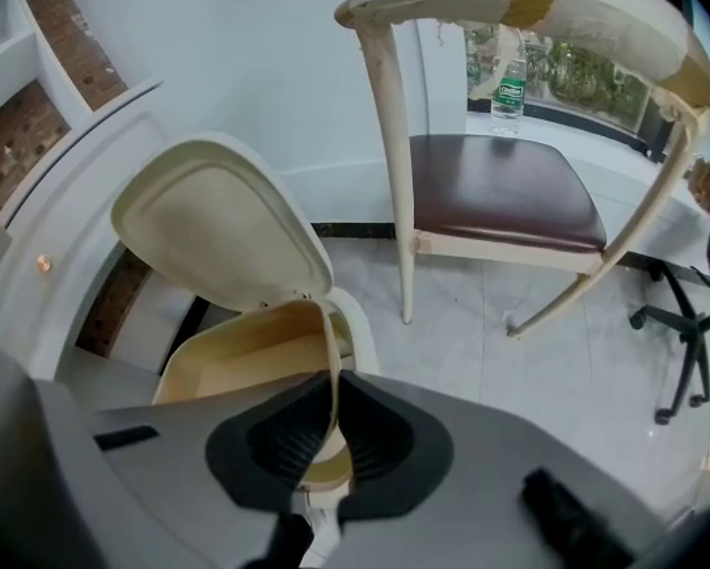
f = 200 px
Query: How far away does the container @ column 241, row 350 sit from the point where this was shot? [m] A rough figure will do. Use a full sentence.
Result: The range from the camera to the container @ column 241, row 350 is 0.17 metres.
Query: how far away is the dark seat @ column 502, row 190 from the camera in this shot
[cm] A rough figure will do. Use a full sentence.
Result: From where the picture was taken, the dark seat @ column 502, row 190 is about 27 centimetres away.
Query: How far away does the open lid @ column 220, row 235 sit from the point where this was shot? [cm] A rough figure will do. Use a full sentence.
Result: The open lid @ column 220, row 235 is at a depth of 16 centimetres.
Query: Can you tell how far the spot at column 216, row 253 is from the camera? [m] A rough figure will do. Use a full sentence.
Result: The range from the camera to the spot at column 216, row 253 is 0.18 metres.
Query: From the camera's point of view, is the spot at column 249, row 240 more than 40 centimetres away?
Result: no
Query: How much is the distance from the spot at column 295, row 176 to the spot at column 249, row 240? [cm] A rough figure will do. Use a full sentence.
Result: From the spot at column 295, row 176 to the spot at column 249, row 240 it is 60 centimetres.
